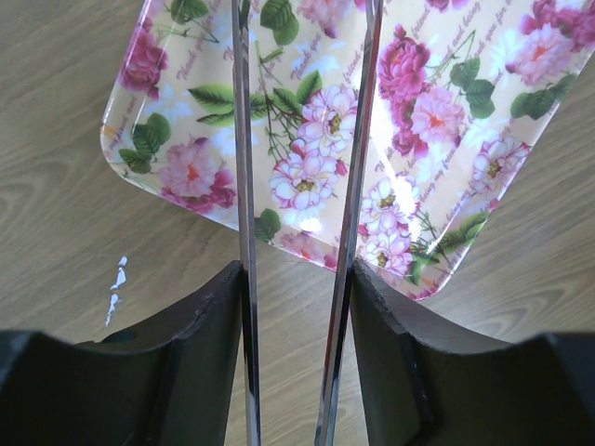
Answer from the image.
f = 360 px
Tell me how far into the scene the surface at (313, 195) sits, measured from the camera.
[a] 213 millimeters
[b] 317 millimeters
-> a
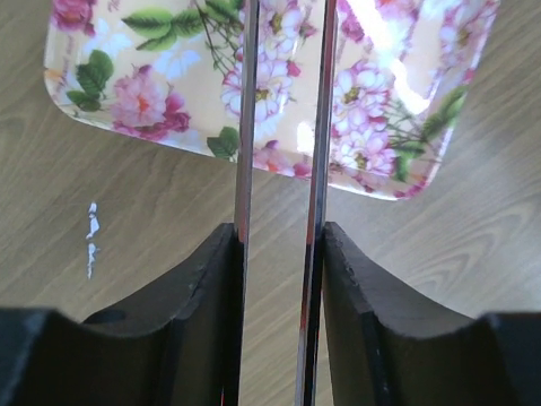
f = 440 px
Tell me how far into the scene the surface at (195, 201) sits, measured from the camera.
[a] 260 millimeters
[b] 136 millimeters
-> a
